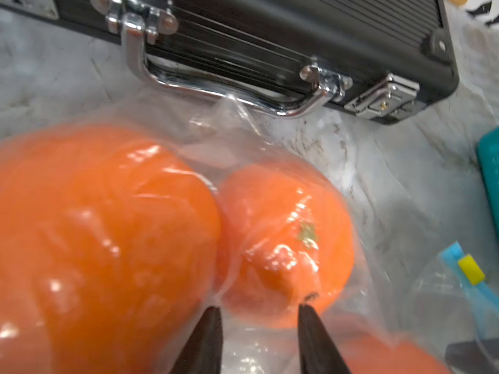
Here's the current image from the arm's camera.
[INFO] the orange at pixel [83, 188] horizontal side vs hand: left
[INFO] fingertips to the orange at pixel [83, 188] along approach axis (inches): 0.4
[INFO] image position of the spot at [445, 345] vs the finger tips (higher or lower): lower
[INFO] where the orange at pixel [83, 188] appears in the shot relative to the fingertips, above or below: above
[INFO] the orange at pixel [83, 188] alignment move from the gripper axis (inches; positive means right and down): -2.2, -1.8
